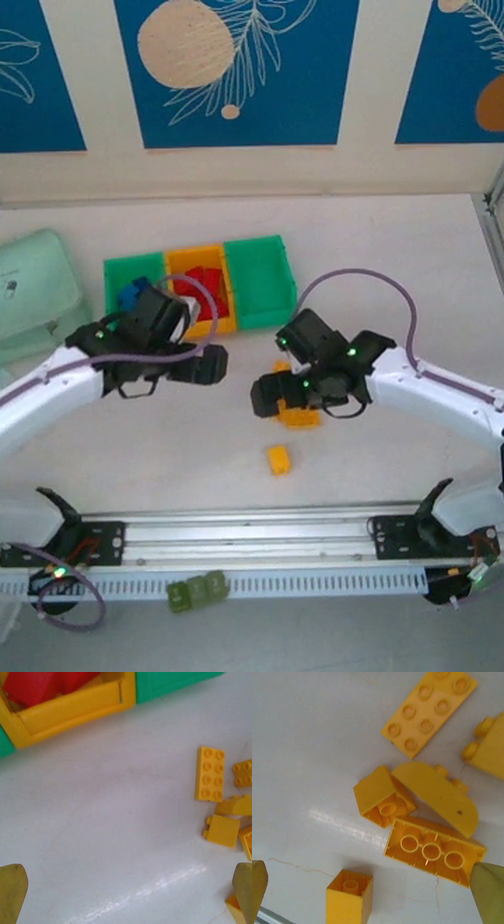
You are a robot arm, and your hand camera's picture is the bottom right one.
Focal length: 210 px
Tell me the sideways offset of the long brick at 433,853 relative to the end effector. No need to be exact. Tell me briefly. 5 centimetres to the right, roughly.
Tell me the sideways offset of the tipped small brick at 383,797 relative to the end effector. No need to be exact. Tell me briefly. 1 centimetre to the right, roughly.
Tell me the sideways offset of the flat plate at 428,706 relative to the end effector. No need to be exact. Tell me briefly. 4 centimetres to the right, roughly.
Figure out whether the small square brick at 349,900 lies left or right of the hand. Tell me briefly. The small square brick at 349,900? left.
How far in front of the tool tip does the tipped small brick at 383,797 sit along the gripper's pointing direction, ignoring sideways offset? No need to be exact. Tell me briefly. 6 centimetres forward.
Distance from the jaw tips to the small square brick at 349,900 along the approach axis? No need to be exact. Tell me briefly. Something like 4 centimetres.
